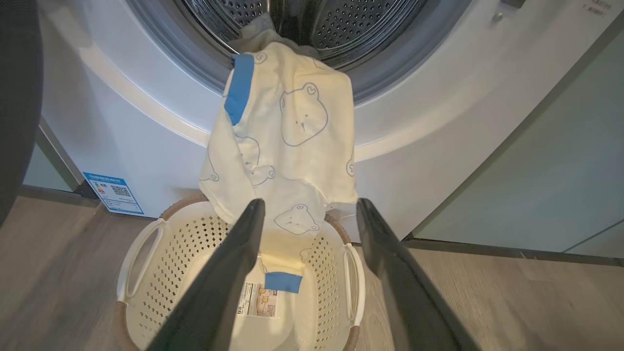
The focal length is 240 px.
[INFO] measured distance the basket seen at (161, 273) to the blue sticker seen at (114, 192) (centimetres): 16.9
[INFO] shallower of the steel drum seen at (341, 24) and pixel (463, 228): pixel (463, 228)
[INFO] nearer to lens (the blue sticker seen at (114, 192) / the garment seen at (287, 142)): garment
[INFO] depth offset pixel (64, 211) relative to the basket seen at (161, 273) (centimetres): 10.6
